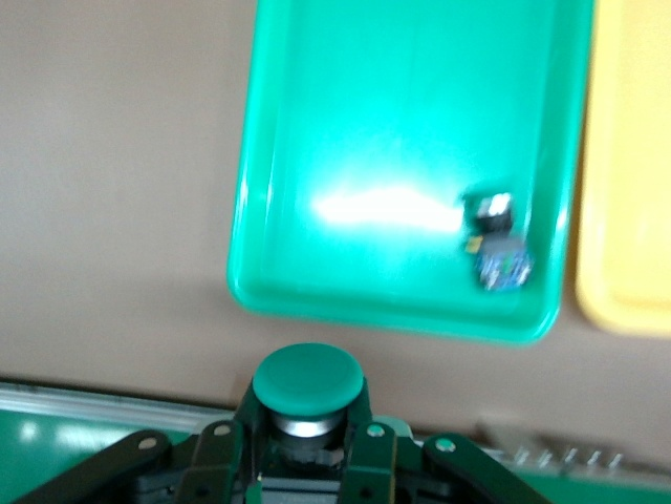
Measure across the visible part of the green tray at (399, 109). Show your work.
Actual size ≈ 24.9 cm
Opposite edges: (244, 136), (574, 174)
Size in the image = √((574 − 244)² + (174 − 136)²) = 332 px
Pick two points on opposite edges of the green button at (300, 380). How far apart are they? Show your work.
Actual size ≈ 3.8 cm
Opposite edges: (253, 380), (363, 380)
Size in the image = 363 − 253 = 110 px
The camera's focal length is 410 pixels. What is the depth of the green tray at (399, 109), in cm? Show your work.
Depth = focal length × actual size / size in the image = 410 × 24.9 / 332 = 30.8 cm
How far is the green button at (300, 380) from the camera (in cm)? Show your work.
Depth = focal length × actual size / size in the image = 410 × 3.8 / 110 = 14.2 cm
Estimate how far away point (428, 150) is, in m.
0.328
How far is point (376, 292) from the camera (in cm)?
33.0
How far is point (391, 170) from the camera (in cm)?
32.9
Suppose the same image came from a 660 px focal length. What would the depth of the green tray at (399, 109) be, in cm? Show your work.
Depth = focal length × actual size / size in the image = 660 × 24.9 / 332 = 49.5 cm
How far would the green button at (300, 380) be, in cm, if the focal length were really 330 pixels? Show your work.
Depth = focal length × actual size / size in the image = 330 × 3.8 / 110 = 11.4 cm
